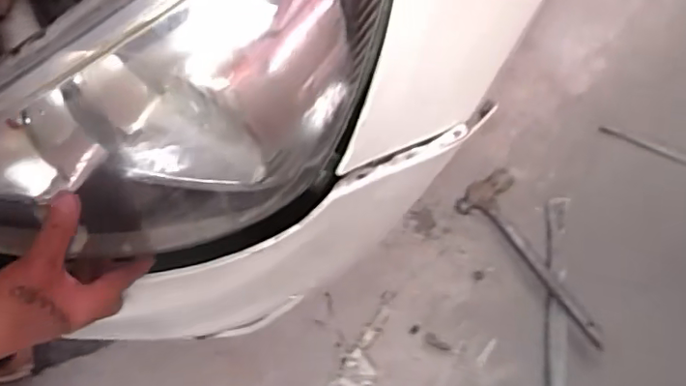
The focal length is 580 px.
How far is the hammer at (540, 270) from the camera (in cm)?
109.1
